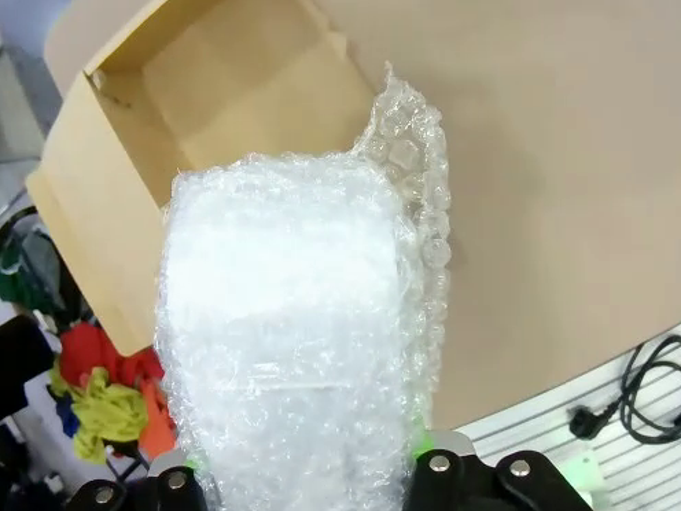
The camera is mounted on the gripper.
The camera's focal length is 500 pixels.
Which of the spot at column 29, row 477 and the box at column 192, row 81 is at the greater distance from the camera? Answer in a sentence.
The spot at column 29, row 477 is deeper.
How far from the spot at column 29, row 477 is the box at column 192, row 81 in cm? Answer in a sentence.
They're about 250.6 cm apart.
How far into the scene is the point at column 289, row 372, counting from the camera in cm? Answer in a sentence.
It's about 9.5 cm away.
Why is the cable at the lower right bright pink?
It isn't pink; the cable is black.
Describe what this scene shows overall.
A gripper with black fingers is at a whitish item covered in bubble wrap, with an open cardboard box behind it on a tan surface. Red, yellow and orange fabric-like items are piled at the lower left. A black cable with a plug lies on a white slatted surface at the lower right.
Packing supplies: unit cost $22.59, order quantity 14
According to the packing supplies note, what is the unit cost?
$22.59
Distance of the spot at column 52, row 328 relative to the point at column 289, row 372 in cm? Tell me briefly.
Close to 179.4 cm.
